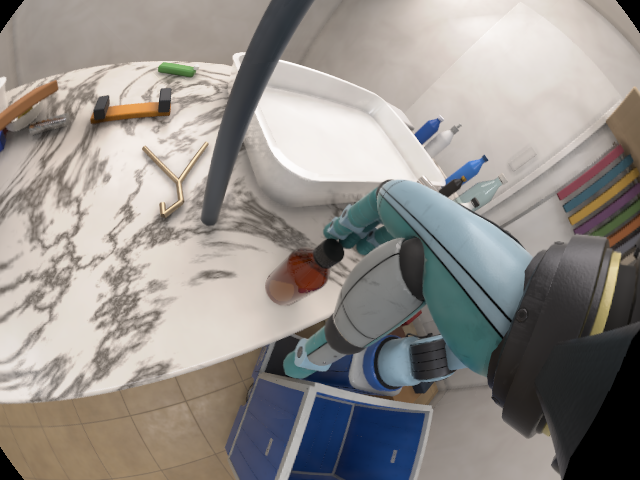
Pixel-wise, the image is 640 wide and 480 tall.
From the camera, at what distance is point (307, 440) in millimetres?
787

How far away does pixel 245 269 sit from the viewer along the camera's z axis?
0.312 m

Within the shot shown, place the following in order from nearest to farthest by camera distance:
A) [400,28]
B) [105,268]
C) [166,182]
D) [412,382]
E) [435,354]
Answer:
[105,268] → [166,182] → [435,354] → [412,382] → [400,28]

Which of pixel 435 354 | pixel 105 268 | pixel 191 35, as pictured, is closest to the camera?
pixel 105 268

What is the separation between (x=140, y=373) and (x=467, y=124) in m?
1.765

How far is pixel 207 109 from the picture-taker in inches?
16.28

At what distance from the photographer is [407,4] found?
1094mm

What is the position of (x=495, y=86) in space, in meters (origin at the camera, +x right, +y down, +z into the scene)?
(1.100, -0.962, 0.907)

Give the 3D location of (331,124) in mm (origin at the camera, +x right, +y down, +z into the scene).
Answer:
(34, -343, 622)

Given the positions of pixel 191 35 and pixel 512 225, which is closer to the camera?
pixel 512 225

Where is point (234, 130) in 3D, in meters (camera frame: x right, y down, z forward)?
(-0.077, -0.098, 0.180)

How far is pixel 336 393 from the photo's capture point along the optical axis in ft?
1.724

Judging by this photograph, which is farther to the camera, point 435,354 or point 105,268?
point 435,354

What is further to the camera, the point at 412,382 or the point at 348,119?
the point at 348,119

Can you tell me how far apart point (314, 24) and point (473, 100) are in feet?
6.566

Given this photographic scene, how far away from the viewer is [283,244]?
0.364 m

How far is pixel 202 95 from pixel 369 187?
45.3 cm

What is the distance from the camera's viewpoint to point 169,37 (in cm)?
125.2

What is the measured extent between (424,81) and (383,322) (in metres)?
1.843

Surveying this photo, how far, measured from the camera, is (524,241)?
1000mm

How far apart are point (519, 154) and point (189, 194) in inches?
62.05

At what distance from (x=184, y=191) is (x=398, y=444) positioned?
1094mm

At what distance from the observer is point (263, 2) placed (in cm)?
134.3
